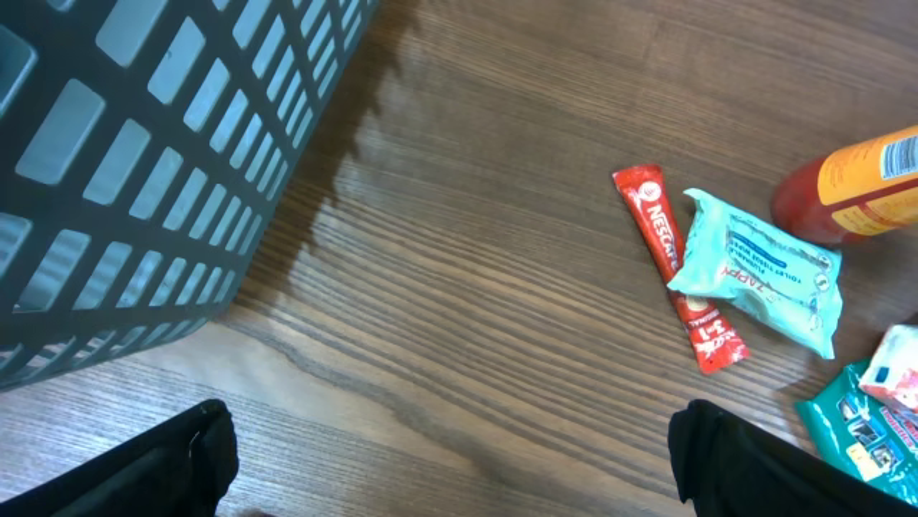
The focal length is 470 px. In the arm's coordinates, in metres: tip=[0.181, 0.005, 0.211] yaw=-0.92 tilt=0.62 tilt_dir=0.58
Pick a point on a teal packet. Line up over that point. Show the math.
Teal packet: pixel (750, 266)
Spot straight below the gripper: (442, 362)
Gap right in the image ≈ 0.200 m
Gap up in the image ≈ 0.065 m
Image right, in the arm's axes = (cos(yaw), sin(yaw)) = (cos(-0.92), sin(-0.92)) = (0.606, -0.796)
Image up, in the arm's axes = (-sin(yaw), cos(yaw)) = (0.796, 0.606)
Move = gap right · image right + gap up · image up = 0.200 · (0.606, -0.796) + 0.065 · (0.796, 0.606) = (0.173, -0.120) m
Goal = tip + move = (0.181, 0.005) + (0.173, -0.120) = (0.354, -0.115) m
Distance to move = √(0.173² + (-0.120)²) = 0.211 m
Lined up to begin with (within 0.02 m)? 0.211 ≥ 0.02, so no
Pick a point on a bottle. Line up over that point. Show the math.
Bottle: pixel (846, 200)
Spot straight below the gripper: (442, 362)
Gap right in the image ≈ 0.248 m
Gap up in the image ≈ 0.103 m
Image right, in the arm's axes = (cos(yaw), sin(yaw)) = (cos(-0.92), sin(-0.92)) = (0.606, -0.796)
Image up, in the arm's axes = (-sin(yaw), cos(yaw)) = (0.796, 0.606)
Move = gap right · image right + gap up · image up = 0.248 · (0.606, -0.796) + 0.103 · (0.796, 0.606) = (0.232, -0.135) m
Goal = tip + move = (0.181, 0.005) + (0.232, -0.135) = (0.413, -0.130) m
Distance to move = √(0.232² + (-0.135)²) = 0.268 m
Lined up to begin with (within 0.02 m)? 0.268 ≥ 0.02, so no
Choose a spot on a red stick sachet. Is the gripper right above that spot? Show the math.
Red stick sachet: pixel (719, 345)
Spot straight below the gripper: (442, 362)
Gap right in the image ≈ 0.189 m
Gap up in the image ≈ 0.013 m
Image right, in the arm's axes = (cos(yaw), sin(yaw)) = (cos(-0.92), sin(-0.92)) = (0.606, -0.796)
Image up, in the arm's axes = (-sin(yaw), cos(yaw)) = (0.796, 0.606)
Move = gap right · image right + gap up · image up = 0.189 · (0.606, -0.796) + 0.013 · (0.796, 0.606) = (0.125, -0.143) m
Goal = tip + move = (0.181, 0.005) + (0.125, -0.143) = (0.306, -0.138) m
Distance to move = √(0.125² + (-0.143)²) = 0.190 m
Lined up (within 0.02 m)? 0.190 ≥ 0.02, so no
